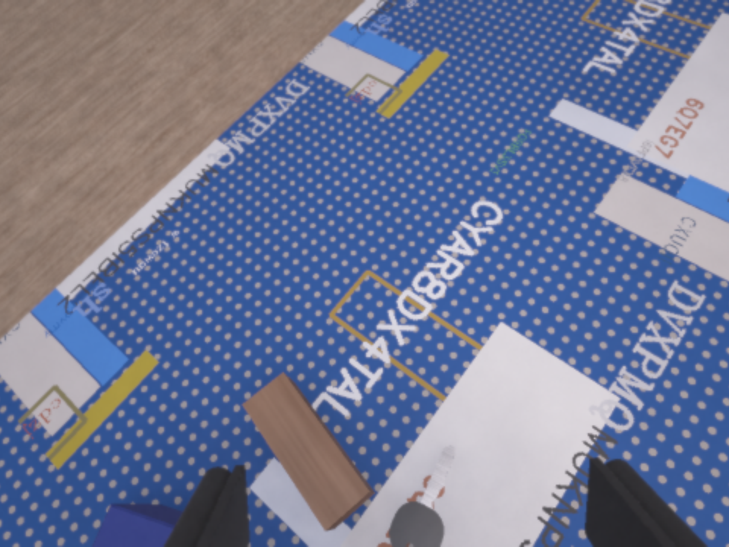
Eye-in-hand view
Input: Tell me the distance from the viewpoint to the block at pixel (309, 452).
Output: 0.246 m
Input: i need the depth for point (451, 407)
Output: 0.268 m
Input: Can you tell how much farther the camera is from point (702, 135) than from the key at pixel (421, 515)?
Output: 0.078 m
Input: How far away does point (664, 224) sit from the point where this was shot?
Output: 0.298 m
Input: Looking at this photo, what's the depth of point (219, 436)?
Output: 0.278 m
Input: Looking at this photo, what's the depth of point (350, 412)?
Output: 0.274 m
